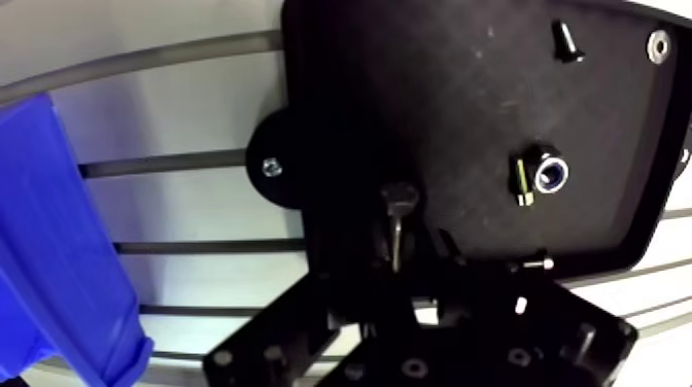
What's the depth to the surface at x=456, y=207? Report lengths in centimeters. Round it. 18 centimeters
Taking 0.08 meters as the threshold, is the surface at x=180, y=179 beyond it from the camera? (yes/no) yes
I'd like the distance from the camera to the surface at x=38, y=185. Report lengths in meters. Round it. 0.14 meters
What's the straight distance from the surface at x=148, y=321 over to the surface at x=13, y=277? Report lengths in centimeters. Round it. 13 centimeters
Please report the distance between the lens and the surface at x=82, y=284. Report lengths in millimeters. 164 millimeters
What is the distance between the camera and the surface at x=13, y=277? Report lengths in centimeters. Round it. 12 centimeters
